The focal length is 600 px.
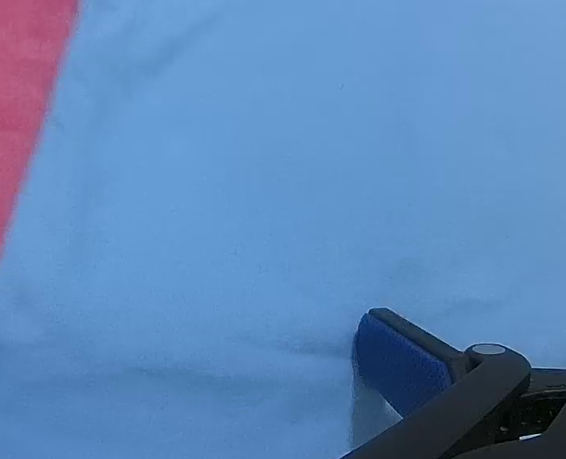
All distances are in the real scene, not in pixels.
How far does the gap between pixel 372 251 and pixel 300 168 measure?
0.036m

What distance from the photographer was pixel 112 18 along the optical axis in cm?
21.8

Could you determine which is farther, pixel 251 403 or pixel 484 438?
pixel 251 403

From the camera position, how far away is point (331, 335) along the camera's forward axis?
16.2 cm

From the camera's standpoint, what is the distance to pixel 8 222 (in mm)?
170

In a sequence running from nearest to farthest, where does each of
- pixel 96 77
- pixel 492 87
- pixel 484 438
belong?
pixel 484 438 → pixel 96 77 → pixel 492 87

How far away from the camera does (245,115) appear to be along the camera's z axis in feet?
0.668

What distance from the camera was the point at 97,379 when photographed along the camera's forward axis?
143 mm

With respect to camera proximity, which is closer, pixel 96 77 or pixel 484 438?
pixel 484 438

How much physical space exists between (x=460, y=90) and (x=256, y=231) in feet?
0.361

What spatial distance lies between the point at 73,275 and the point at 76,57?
87mm

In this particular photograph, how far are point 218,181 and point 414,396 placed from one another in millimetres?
95

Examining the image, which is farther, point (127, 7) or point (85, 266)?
point (127, 7)

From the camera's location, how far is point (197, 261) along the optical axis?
0.549 feet

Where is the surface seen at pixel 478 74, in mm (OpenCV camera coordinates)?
(83, -62, 239)

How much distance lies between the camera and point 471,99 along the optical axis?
228 mm

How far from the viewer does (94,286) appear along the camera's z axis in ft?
0.515

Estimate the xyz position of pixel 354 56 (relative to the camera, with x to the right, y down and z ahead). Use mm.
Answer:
(30, -67, 233)

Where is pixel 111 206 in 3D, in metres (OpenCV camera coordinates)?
(-0.050, -0.006, 0.173)

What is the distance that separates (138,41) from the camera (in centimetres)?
21.5

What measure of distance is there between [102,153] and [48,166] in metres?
0.018

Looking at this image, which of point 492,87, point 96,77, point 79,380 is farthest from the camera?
point 492,87

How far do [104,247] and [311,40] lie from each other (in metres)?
0.124
